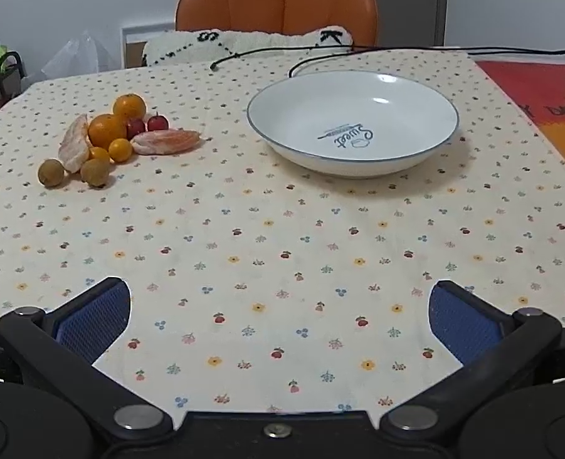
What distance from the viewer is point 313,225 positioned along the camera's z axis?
0.358 m

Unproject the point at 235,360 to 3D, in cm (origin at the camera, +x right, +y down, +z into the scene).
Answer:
(-2.7, 7.7, 26.5)

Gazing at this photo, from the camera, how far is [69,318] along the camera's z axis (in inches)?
3.97

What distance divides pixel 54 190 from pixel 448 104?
1.295 feet

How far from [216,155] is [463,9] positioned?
5.152 ft

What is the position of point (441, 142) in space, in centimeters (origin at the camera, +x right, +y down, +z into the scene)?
(14.1, -7.5, 39.3)

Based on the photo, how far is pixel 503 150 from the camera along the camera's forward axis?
1.423 feet

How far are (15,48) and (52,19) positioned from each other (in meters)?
0.234

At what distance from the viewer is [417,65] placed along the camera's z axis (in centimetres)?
62.7

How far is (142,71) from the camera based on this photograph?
26.09 inches

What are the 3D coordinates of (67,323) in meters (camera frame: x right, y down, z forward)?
(-0.049, 0.023, 0.099)

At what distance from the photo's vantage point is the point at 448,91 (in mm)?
556

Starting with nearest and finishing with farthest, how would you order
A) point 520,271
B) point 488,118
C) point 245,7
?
1. point 520,271
2. point 488,118
3. point 245,7

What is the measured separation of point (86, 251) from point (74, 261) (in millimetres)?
14

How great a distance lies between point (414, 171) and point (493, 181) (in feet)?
0.244

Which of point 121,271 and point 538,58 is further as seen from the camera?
point 538,58

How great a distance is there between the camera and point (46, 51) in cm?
174.7

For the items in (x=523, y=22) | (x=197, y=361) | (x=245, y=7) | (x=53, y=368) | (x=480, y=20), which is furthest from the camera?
(x=480, y=20)

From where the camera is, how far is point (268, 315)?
0.291 meters

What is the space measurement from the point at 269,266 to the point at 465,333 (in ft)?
0.719

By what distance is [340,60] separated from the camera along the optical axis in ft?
2.144

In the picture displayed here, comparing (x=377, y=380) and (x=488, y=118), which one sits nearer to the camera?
(x=377, y=380)

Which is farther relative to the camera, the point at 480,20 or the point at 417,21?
the point at 417,21
